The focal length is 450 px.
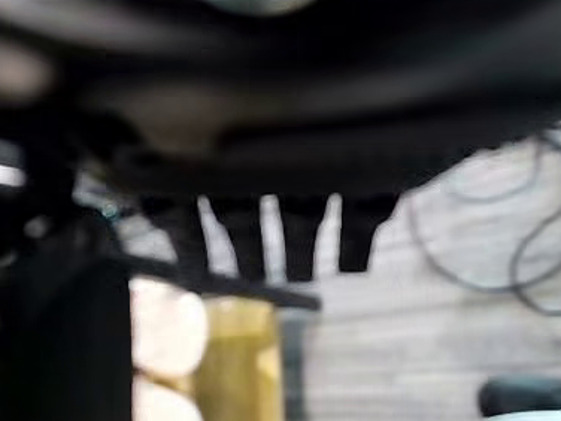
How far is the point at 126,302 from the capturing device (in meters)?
0.09

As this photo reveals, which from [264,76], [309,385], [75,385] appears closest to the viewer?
[264,76]

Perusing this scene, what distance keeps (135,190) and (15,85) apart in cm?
2.3

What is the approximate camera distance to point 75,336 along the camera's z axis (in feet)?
0.26

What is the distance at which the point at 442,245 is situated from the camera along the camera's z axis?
568 mm

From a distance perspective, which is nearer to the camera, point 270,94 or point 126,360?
point 270,94

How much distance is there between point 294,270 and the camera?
132mm

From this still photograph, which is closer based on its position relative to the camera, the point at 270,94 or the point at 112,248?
the point at 270,94

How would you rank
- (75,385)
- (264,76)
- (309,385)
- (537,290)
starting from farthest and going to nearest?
(309,385), (537,290), (75,385), (264,76)

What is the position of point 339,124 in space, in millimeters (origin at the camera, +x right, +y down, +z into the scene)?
(7, -10, 58)

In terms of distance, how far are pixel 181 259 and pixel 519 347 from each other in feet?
1.61

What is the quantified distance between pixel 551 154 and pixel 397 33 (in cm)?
55.9

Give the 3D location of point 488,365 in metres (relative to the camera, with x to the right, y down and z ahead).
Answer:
(0.247, 0.183, 0.502)

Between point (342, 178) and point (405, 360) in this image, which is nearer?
point (342, 178)

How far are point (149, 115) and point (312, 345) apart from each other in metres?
0.63

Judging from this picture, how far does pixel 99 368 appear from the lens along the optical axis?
8.4 centimetres

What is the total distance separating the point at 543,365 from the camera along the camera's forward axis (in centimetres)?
47.1

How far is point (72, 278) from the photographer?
77 millimetres

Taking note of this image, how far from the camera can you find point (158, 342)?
17.76 inches

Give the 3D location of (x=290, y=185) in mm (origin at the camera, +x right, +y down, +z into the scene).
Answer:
(1, -4, 73)

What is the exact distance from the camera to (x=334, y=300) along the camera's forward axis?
64.0 cm

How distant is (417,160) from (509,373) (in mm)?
526

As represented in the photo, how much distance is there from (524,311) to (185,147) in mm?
537
